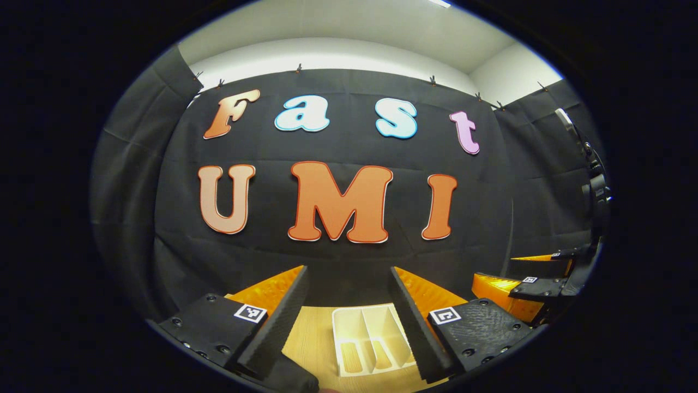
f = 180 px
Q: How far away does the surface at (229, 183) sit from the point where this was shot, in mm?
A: 590 millimetres
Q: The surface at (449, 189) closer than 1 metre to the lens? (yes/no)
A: yes
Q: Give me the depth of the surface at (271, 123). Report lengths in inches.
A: 24 inches
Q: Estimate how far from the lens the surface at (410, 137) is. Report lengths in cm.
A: 66 centimetres
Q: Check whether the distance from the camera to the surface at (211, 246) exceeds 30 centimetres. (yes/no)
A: yes
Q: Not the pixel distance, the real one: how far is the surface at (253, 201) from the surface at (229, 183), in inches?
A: 6 inches
